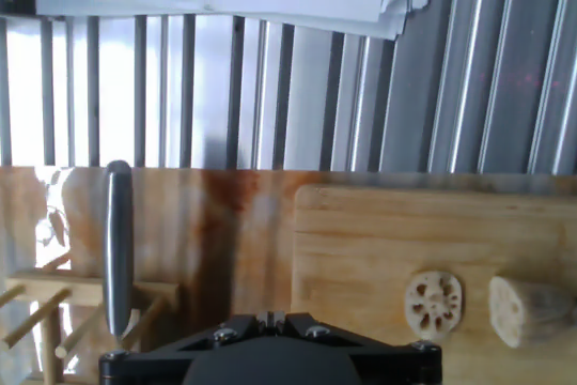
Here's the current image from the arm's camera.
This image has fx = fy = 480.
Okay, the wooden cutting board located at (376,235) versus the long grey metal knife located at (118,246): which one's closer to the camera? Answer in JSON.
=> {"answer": "long grey metal knife"}
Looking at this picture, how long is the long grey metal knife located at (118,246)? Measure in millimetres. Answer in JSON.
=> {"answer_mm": 130}
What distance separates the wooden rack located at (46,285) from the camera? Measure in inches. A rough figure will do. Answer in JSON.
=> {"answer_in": 17}
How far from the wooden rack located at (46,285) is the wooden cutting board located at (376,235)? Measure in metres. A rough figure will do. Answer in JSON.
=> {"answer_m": 0.29}
